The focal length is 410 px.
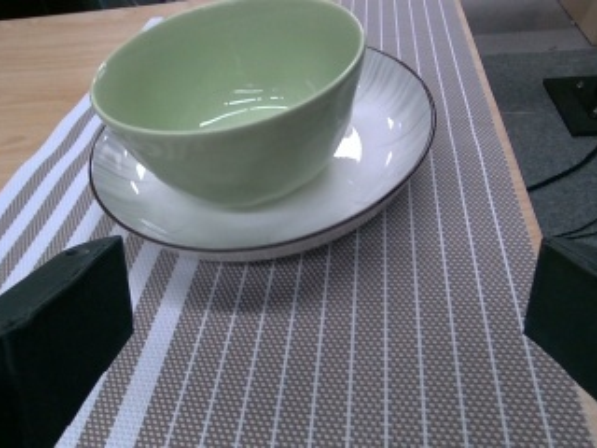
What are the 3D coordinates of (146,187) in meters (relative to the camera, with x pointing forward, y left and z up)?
(0.223, 0.084, 0.020)

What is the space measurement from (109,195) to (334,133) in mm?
114

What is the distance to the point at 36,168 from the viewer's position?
0.27 m

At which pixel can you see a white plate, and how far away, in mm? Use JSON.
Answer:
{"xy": [385, 140], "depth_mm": 224}

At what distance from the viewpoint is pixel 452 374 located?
0.484 ft

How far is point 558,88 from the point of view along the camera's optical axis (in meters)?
1.31

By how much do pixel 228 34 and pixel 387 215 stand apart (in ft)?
0.43

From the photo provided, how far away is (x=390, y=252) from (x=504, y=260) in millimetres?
48

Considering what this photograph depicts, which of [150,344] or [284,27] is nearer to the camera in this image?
[150,344]

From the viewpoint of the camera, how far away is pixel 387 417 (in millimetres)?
141

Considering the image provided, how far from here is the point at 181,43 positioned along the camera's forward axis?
217 millimetres

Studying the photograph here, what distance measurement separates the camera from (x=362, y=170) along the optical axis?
0.715 feet

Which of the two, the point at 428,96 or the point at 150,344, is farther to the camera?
the point at 428,96

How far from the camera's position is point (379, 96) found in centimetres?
24.3

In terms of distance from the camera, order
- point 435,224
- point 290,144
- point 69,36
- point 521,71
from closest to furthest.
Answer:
point 290,144, point 435,224, point 69,36, point 521,71

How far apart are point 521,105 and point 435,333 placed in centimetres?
139.4

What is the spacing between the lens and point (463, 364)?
0.15 metres

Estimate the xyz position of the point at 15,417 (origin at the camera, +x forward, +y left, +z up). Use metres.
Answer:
(0.056, 0.040, -0.027)

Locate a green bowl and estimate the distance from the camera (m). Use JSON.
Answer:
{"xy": [232, 99], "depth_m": 0.239}
